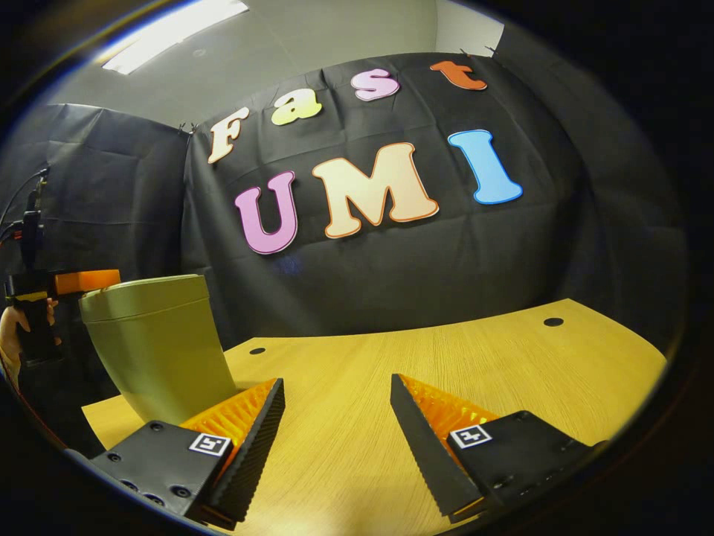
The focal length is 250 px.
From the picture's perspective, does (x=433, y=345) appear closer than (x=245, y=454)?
No

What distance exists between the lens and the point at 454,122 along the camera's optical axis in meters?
0.65

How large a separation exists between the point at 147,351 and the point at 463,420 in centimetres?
32.8

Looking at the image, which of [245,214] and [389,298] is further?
[245,214]

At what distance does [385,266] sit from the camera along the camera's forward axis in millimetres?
738

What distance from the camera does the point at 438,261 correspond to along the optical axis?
690 mm

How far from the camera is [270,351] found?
2.350 ft

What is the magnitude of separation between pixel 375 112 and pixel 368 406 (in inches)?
38.76

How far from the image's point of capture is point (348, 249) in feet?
2.52

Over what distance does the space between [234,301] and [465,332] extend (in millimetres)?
871

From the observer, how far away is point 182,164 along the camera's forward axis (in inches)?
38.24

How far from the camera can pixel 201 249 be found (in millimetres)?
928

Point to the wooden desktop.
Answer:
(451, 357)

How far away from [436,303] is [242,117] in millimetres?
1260

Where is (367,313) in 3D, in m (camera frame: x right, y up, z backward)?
(0.037, -0.162, -0.766)

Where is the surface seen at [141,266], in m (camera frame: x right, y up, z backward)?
(-0.914, 0.040, -0.752)

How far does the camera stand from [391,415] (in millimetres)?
294

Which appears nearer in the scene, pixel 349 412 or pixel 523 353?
pixel 349 412
